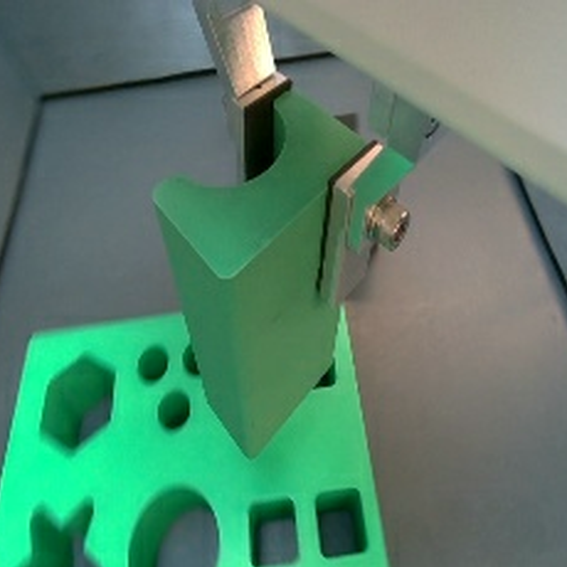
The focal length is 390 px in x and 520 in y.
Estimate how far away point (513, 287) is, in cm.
33.2
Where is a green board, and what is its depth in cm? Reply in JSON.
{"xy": [114, 491], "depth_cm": 23.3}
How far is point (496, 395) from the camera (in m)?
0.295
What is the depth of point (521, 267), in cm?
33.9
